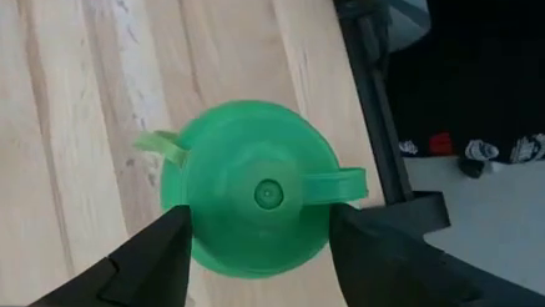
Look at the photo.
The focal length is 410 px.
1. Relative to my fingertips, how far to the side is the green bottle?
3 mm to the left
